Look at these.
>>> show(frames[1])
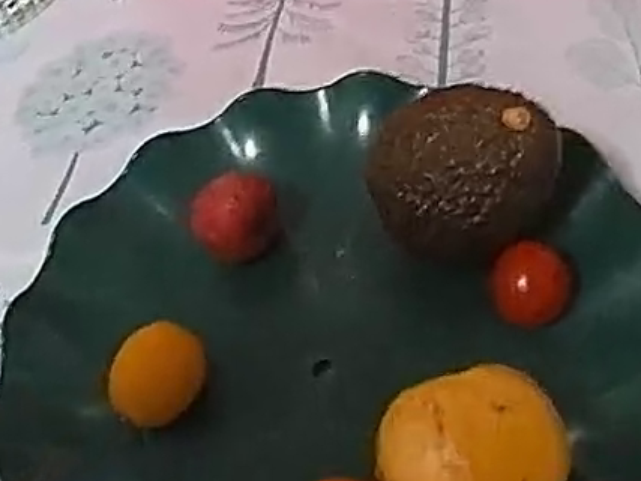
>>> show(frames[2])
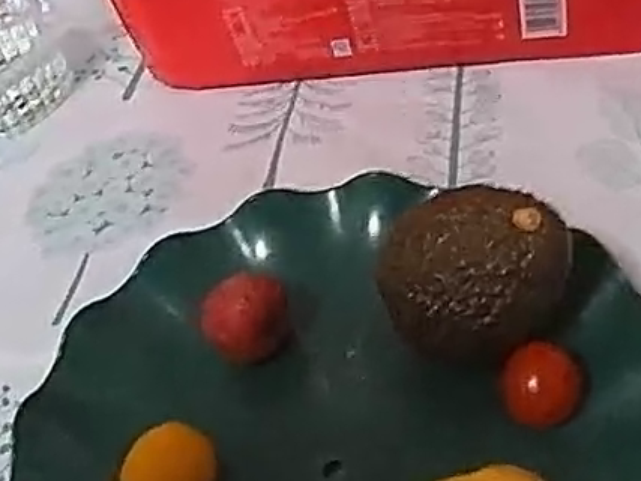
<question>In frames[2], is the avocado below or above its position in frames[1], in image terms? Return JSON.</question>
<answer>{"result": "below"}</answer>
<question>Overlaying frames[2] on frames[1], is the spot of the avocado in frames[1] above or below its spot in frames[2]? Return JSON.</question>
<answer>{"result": "above"}</answer>
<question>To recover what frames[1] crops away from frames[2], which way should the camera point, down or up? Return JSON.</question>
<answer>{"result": "up"}</answer>
